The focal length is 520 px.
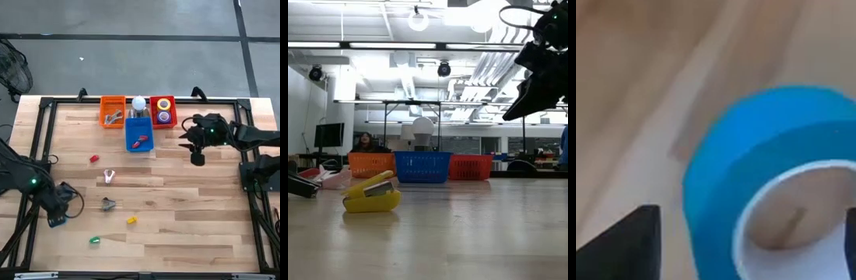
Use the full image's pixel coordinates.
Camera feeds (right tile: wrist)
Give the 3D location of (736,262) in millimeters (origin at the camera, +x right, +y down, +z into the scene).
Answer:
(5, 29, 125)

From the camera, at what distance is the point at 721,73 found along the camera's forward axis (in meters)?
0.133

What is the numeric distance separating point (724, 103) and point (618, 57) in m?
0.030

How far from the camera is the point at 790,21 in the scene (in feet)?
0.429

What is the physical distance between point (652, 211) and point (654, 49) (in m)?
0.045

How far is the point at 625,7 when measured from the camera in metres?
0.121

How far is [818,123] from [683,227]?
5.4 cm

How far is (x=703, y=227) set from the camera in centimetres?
11.9

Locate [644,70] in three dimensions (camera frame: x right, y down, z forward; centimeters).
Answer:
(-1.8, -1.7, 12.8)

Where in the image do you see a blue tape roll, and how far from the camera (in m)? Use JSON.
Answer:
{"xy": [811, 234], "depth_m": 0.159}

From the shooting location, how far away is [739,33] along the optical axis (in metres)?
0.129

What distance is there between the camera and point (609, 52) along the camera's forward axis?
125 mm

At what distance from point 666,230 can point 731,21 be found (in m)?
0.061

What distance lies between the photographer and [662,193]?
0.143 metres

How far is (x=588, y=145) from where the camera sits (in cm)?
13.3
